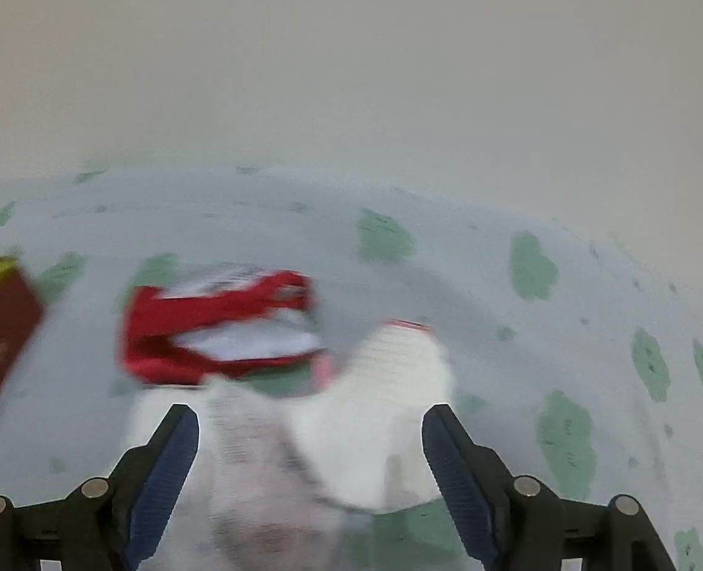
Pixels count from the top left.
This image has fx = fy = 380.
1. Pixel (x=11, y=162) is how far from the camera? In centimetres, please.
~36.6 centimetres
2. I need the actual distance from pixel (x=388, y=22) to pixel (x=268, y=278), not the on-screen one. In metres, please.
~0.216 metres
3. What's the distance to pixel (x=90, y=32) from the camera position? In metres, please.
~0.251 metres
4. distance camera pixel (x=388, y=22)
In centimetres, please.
~24.3 centimetres
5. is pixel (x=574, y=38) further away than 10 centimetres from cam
Yes
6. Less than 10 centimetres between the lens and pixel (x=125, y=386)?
No
